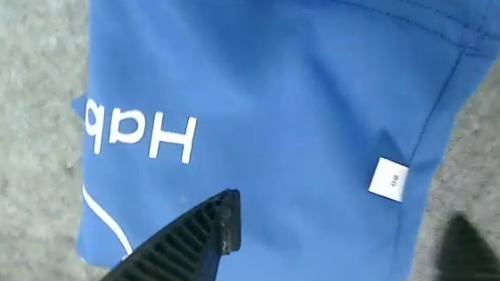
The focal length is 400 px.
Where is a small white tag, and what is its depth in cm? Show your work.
Location: (390, 175)
Edges: (384, 197), (396, 163)
Size in the image = √((396 − 384)² + (197 − 163)²) = 36 px
Physical size ≈ 1.7 cm
Distance from the camera = focal length × physical size / size in the image = 400 × 1.7 / 36 = 18.9 cm
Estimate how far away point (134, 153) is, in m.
0.19
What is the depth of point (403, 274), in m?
0.21
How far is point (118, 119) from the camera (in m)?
0.19
